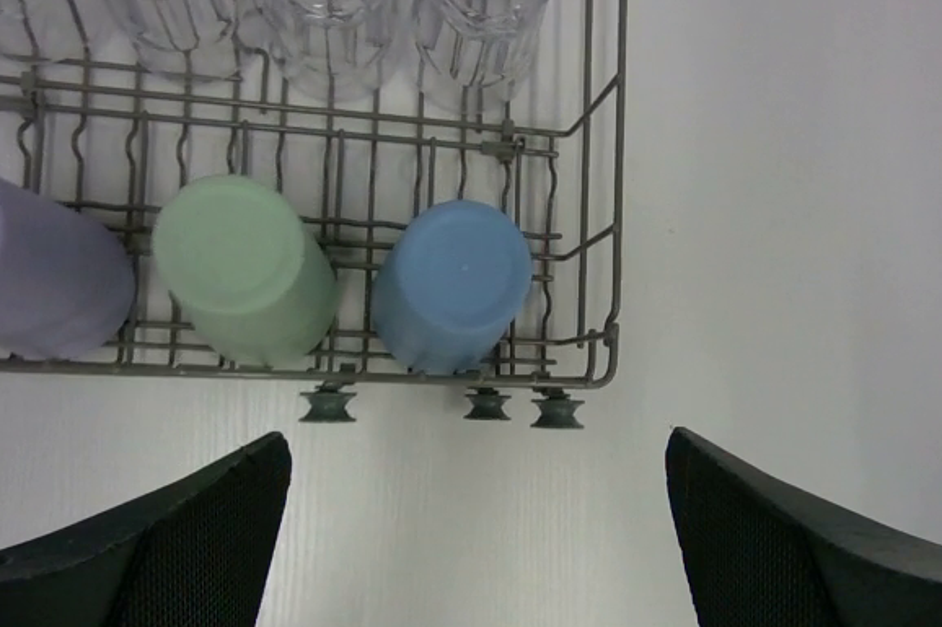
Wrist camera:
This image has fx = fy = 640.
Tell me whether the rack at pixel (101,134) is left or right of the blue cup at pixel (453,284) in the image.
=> left
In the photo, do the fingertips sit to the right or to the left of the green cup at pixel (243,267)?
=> right
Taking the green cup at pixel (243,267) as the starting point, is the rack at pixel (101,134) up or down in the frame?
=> up
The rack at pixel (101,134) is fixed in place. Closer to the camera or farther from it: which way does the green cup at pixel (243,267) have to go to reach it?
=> farther
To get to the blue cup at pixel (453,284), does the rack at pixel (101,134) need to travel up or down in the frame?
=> down
